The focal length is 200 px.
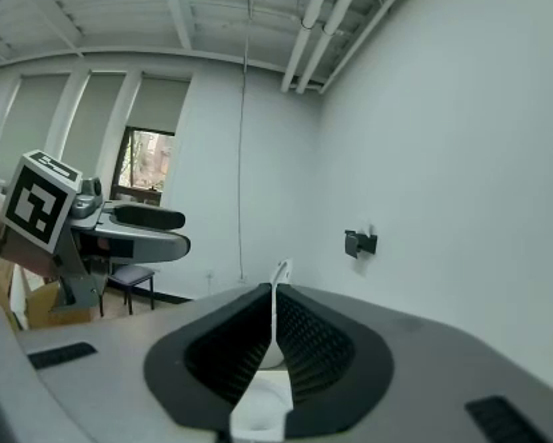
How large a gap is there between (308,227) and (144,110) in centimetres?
253.0

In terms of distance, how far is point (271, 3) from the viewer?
1.233 meters

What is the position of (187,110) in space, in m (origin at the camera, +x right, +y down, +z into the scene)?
(-1.035, -1.249, 1.998)

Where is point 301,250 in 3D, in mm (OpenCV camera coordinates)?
(273, 313, 2204)

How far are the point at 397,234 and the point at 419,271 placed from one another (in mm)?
212

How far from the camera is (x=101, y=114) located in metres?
1.962

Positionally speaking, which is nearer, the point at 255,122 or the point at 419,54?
the point at 419,54

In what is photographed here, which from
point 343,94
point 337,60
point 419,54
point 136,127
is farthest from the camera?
point 136,127

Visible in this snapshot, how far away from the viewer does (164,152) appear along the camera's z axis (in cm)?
229.3

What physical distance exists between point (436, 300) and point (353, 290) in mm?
575

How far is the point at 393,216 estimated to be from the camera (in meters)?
0.921

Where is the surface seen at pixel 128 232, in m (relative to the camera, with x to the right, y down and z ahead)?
(-0.140, 0.014, 0.170)

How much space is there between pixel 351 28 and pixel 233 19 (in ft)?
3.932

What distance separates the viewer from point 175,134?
2000 mm

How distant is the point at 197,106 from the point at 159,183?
3.498 feet

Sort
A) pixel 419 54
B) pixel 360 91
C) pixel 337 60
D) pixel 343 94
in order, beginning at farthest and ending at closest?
pixel 337 60, pixel 343 94, pixel 360 91, pixel 419 54

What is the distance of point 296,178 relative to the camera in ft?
7.156

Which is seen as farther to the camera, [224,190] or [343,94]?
[224,190]

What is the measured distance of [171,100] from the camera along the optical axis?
215.2 centimetres

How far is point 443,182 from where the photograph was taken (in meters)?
0.645

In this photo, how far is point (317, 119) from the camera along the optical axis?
2.184m

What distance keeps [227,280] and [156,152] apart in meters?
1.805
